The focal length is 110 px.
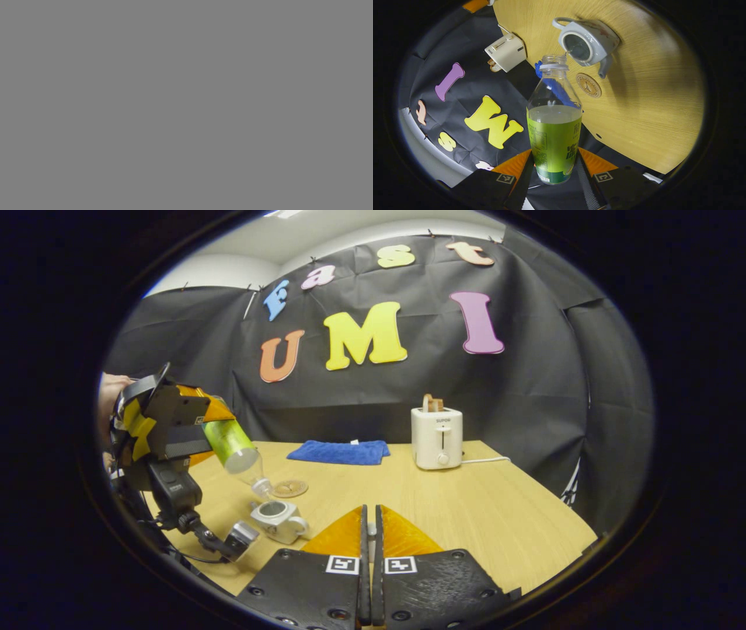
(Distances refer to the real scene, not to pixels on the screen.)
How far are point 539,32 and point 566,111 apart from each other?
286mm

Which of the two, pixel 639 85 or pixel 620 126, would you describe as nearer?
pixel 639 85

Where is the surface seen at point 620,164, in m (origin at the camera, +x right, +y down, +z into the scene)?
(0.500, 0.528, 0.589)

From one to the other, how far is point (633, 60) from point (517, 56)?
455 millimetres

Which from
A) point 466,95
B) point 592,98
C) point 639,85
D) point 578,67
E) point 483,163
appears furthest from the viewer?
point 483,163

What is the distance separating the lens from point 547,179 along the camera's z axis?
10.2 centimetres

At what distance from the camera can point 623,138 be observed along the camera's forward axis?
35.4cm

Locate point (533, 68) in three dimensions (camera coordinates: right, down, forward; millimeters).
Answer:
(-151, -242, 562)

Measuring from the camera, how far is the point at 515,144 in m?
0.618

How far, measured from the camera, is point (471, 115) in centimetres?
49.1

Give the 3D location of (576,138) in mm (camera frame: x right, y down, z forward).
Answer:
(18, 39, 100)

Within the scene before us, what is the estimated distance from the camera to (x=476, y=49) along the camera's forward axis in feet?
1.340

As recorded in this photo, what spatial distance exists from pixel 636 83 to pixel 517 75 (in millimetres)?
570

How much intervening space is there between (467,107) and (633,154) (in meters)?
1.002

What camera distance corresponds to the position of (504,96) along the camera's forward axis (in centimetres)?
54.1

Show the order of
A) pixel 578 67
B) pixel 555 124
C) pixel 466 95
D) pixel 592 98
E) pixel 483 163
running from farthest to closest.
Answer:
pixel 483 163 > pixel 466 95 > pixel 592 98 > pixel 578 67 > pixel 555 124

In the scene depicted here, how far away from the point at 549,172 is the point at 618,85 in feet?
0.738

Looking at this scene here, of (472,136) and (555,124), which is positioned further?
(472,136)

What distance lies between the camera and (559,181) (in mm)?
102

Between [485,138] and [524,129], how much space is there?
0.325 meters

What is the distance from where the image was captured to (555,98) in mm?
88

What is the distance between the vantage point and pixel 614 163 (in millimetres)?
618

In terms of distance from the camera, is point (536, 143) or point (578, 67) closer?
point (536, 143)
